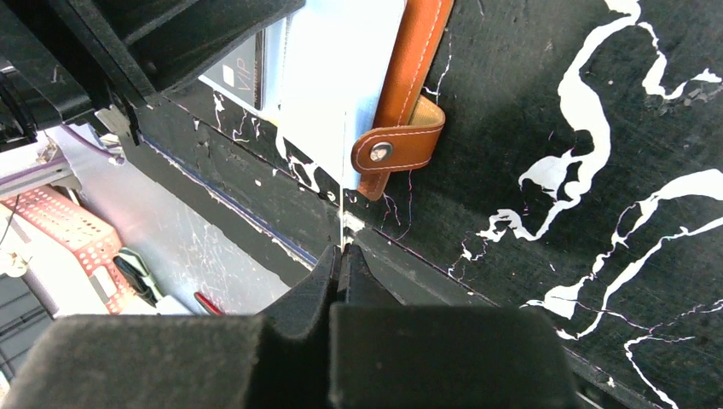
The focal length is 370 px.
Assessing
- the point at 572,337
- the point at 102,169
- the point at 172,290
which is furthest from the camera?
the point at 172,290

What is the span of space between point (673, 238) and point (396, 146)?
0.100 meters

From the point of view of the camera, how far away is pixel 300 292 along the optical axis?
0.311 ft

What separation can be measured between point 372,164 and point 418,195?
53mm

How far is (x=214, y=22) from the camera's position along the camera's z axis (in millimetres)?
139

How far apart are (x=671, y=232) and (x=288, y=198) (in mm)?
212

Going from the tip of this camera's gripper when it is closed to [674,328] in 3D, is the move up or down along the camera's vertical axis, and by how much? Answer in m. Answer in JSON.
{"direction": "down", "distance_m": 0.028}

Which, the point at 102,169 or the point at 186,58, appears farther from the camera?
the point at 102,169

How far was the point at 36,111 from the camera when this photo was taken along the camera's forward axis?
36.1cm

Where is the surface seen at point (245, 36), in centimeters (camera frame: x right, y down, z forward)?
(-4.7, -6.9, 14.8)

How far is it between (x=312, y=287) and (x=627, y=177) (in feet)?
0.365

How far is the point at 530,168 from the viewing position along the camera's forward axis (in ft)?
0.472

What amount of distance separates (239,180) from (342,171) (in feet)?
0.460

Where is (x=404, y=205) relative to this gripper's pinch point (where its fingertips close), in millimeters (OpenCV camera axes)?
(30, -19, 47)

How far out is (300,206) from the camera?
26.0cm

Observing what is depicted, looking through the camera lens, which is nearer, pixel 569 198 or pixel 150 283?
pixel 569 198

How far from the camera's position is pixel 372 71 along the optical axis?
15.1 centimetres

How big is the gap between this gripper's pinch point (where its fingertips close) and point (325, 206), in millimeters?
94

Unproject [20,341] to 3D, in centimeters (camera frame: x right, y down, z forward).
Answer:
(-193.0, 75.2, 207.1)

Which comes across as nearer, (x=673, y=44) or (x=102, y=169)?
(x=673, y=44)

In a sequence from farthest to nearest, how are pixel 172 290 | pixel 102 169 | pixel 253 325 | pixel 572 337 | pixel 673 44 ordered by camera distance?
pixel 172 290 > pixel 102 169 > pixel 572 337 > pixel 673 44 > pixel 253 325

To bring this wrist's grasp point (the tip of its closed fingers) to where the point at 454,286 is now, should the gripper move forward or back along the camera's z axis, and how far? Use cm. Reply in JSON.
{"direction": "forward", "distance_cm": 5.3}

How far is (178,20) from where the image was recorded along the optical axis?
5.28 inches

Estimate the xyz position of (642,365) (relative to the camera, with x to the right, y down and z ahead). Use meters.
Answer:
(0.118, 0.067, 0.154)

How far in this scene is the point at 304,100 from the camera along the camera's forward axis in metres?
0.185

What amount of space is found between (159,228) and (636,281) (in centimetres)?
52.5

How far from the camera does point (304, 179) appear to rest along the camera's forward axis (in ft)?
0.782
